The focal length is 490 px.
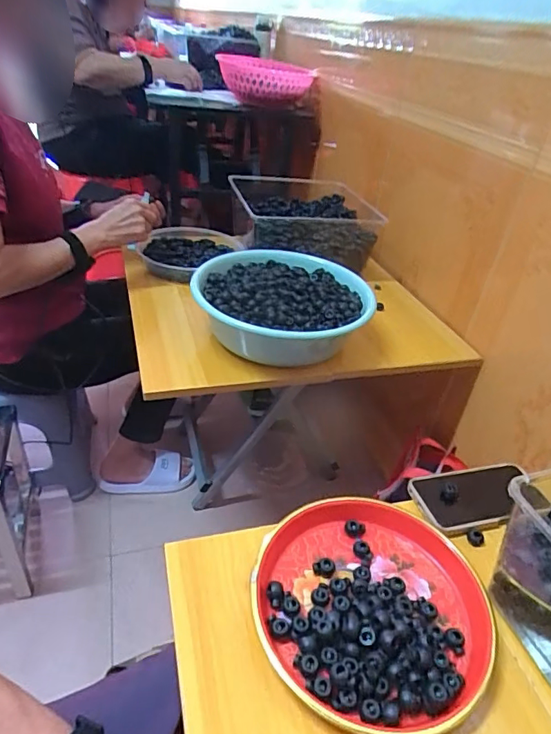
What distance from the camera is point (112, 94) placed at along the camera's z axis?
0.96 metres

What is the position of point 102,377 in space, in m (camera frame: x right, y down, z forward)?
(-0.341, 0.020, 0.964)

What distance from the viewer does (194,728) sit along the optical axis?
1.248 feet

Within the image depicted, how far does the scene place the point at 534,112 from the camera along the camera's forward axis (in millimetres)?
656

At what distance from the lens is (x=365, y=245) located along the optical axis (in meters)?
0.95

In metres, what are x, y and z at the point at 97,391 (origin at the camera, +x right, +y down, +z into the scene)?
(-0.454, 0.063, 1.252)

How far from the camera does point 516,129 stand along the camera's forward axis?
0.69 metres

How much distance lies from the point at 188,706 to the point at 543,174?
0.73m

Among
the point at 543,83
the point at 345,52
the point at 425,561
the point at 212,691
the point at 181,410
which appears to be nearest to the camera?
the point at 212,691

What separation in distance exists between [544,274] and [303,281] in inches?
13.91

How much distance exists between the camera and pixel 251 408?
52.18 inches

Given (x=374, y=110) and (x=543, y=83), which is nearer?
(x=543, y=83)

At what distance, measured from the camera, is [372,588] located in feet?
1.53

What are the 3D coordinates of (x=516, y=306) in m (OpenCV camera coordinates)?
(0.372, -0.093, 0.748)

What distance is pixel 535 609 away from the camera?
424 millimetres

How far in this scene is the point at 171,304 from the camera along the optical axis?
2.783 feet

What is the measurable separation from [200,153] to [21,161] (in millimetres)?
594

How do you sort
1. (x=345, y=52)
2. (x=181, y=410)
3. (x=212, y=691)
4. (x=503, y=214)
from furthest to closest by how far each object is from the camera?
(x=181, y=410) → (x=345, y=52) → (x=503, y=214) → (x=212, y=691)

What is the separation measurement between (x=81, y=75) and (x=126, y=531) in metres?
0.92

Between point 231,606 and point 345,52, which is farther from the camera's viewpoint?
point 345,52

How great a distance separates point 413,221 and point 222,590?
0.74 metres

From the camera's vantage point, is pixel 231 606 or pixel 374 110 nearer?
pixel 231 606

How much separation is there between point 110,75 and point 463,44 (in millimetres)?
614
